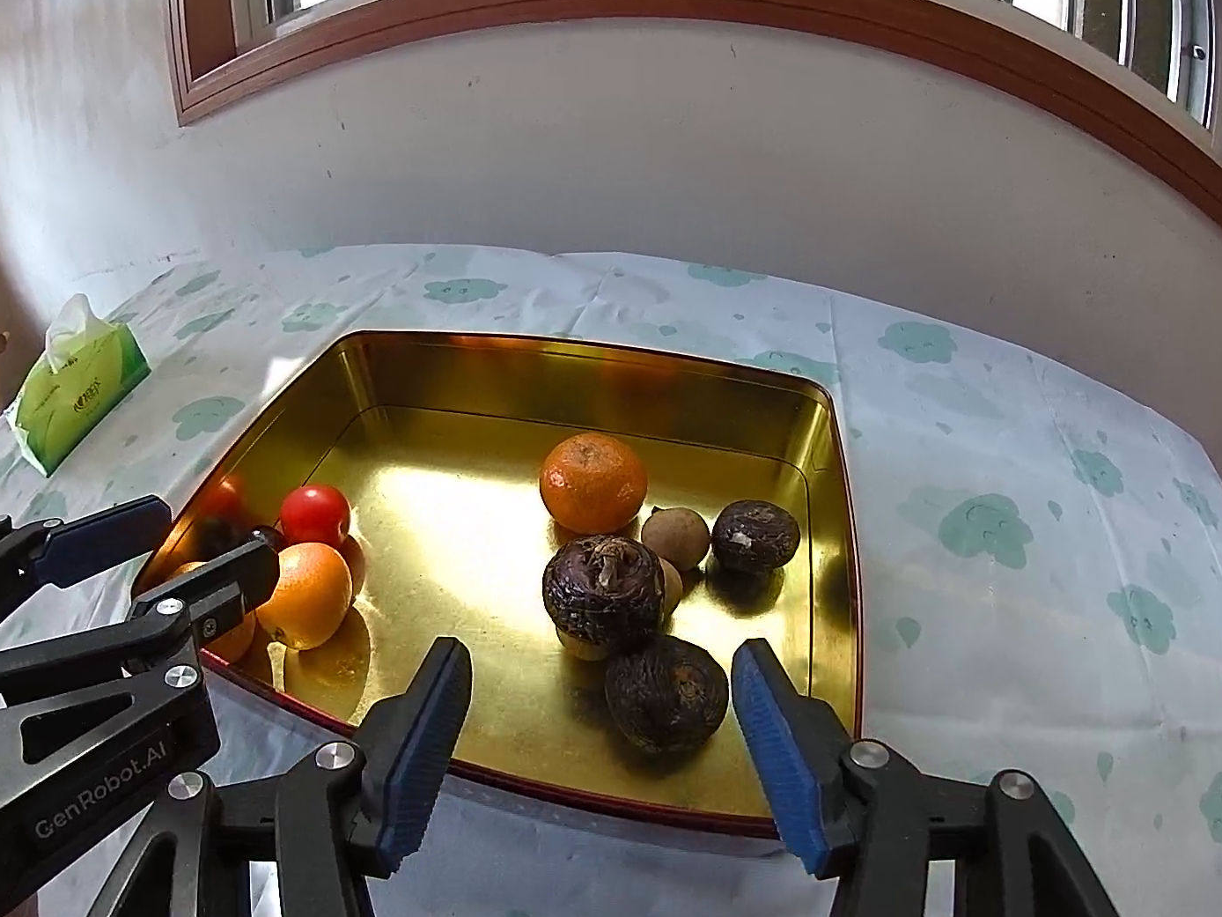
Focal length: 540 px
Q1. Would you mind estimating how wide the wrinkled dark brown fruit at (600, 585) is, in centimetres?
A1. 3.6 centimetres.

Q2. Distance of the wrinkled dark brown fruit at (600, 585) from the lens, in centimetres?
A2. 14.9 centimetres.

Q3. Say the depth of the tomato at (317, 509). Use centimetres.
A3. 19.7 centimetres.

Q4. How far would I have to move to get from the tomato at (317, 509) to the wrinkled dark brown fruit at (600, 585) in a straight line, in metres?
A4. 0.125 metres.

